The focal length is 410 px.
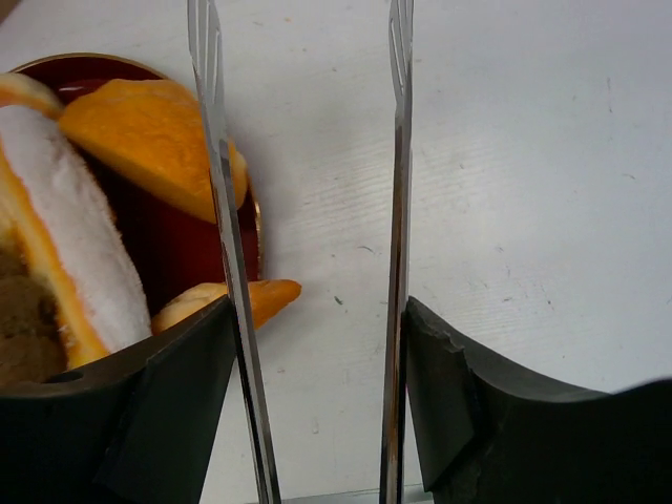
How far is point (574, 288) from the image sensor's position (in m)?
0.292

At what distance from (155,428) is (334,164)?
257 millimetres

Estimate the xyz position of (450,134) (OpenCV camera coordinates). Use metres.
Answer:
(0.084, -0.090, 0.299)

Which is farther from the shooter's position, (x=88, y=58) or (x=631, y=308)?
(x=88, y=58)

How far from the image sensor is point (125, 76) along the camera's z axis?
1.046 ft

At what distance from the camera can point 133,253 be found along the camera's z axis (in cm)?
34.0

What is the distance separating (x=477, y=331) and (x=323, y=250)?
0.130 meters

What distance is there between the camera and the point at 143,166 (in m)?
0.226

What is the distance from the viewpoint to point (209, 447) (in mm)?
117

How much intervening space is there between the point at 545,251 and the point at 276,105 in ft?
0.748

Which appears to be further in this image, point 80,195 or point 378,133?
point 378,133

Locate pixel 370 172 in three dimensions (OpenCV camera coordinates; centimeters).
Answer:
(2.5, -6.4, 30.9)

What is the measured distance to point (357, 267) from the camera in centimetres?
31.5

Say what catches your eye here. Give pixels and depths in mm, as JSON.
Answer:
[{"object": "dark red plate", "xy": [200, 242], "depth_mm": 330}]

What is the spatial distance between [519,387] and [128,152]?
0.230 m

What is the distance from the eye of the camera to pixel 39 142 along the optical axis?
0.255m

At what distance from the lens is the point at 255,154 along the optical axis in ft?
1.056

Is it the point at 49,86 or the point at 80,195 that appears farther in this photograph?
the point at 49,86
